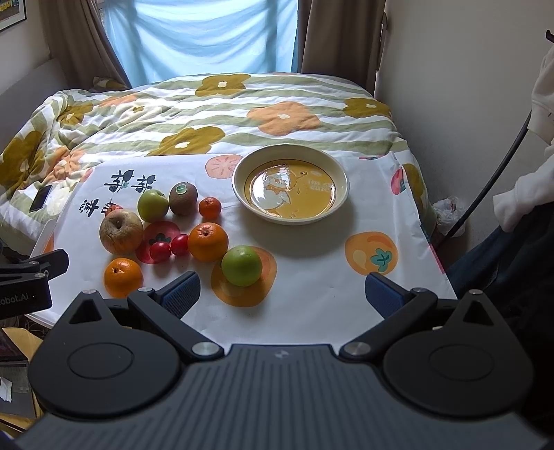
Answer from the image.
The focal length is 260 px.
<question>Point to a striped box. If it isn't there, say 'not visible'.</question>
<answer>not visible</answer>
<question>the depth at the wall seen at (450, 87)? I need it in cm. If it isn't there, say 'not visible'.</question>
<answer>about 74.2 cm</answer>
<question>Any idea how far the surface at (210, 96) is from the surface at (467, 134)? I need it in cm.</question>
<answer>about 112.2 cm</answer>
